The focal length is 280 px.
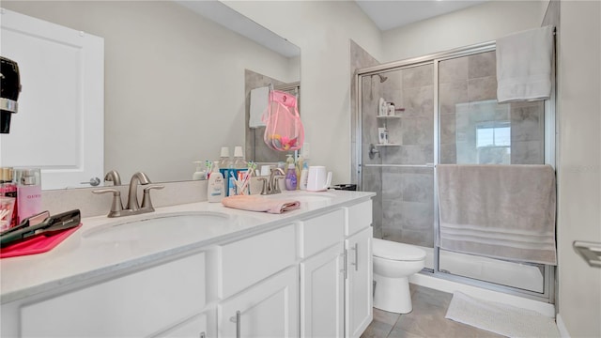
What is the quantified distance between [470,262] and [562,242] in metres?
0.85

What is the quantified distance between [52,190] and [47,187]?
15 mm

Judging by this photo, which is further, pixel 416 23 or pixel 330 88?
pixel 416 23

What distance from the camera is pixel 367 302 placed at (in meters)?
1.63

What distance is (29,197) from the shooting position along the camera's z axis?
0.75m

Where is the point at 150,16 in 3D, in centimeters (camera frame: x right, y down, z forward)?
(-63, -64, 118)

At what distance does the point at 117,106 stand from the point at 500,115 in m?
3.11

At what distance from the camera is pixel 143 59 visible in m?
1.14

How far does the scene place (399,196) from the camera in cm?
324

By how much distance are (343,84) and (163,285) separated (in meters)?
2.29

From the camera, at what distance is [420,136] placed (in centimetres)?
313

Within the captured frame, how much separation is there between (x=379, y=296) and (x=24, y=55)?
7.26ft

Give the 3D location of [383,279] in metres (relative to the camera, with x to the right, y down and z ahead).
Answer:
(0.60, 0.79, 2.02)

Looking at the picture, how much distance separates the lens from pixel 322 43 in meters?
2.28

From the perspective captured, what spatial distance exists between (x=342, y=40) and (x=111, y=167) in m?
2.18

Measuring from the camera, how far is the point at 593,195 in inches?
41.0

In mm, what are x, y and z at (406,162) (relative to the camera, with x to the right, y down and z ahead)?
(1213, -70, 3227)

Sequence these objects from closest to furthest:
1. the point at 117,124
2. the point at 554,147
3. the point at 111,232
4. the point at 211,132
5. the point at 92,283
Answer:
1. the point at 92,283
2. the point at 111,232
3. the point at 117,124
4. the point at 211,132
5. the point at 554,147

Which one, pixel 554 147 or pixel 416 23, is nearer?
pixel 554 147

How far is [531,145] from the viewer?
2.54m

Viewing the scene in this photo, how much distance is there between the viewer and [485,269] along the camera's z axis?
7.89 ft

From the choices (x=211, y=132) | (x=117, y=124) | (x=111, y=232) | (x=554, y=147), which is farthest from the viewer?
(x=554, y=147)

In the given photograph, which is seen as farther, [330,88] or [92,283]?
[330,88]
